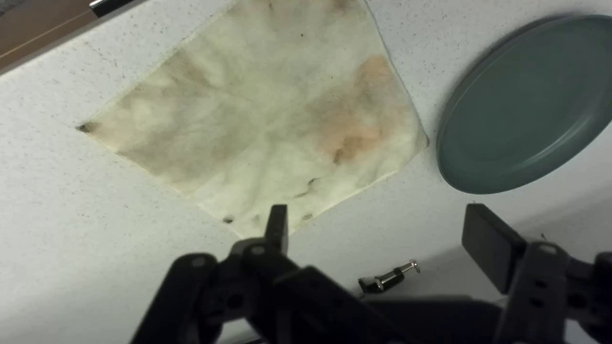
Prompt: If I drew a straight line from the cream towel seen at (277, 109) to the spot at pixel (251, 252), how long would it be? In millimeters, please. A rough figure will do.
Response: 281 millimetres.

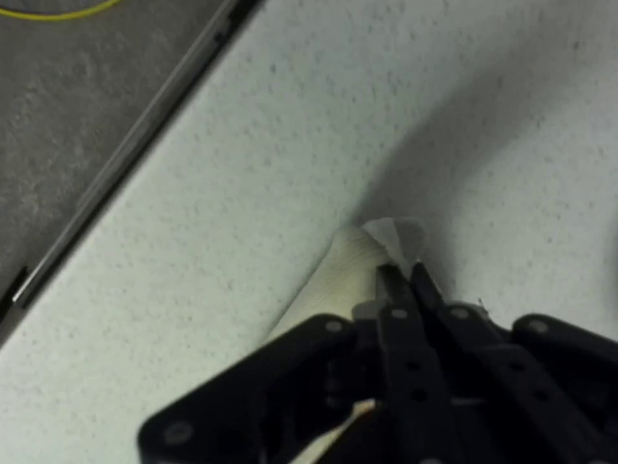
Prompt: If I drew a straight line from the spot at pixel (566, 430) to the spot at pixel (224, 48), how long would it be? In millimeters, please. A rough figure will do.
Response: 178 millimetres.

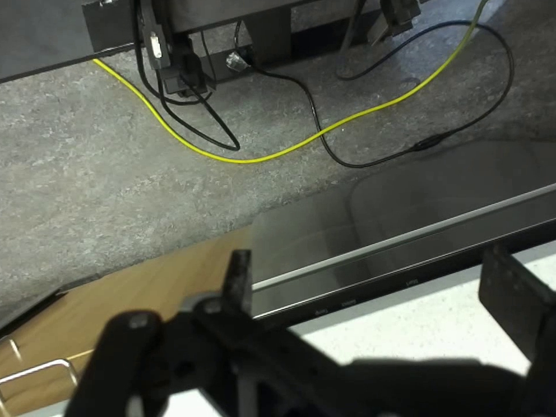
Prompt: If I drew a straight line from the dishwasher seen at (431, 197) to the spot at pixel (293, 58), how long would it be? In millimeters, please. A rough figure will do.
Response: 650 millimetres.

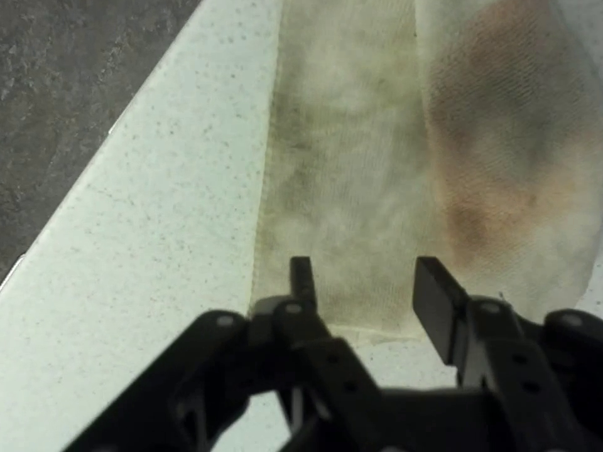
Prompt: If I drew a straight line from the towel seen at (343, 176) to the spot at pixel (190, 80), how long would it be? In millimeters, please. A rough figure will do.
Response: 91 millimetres.

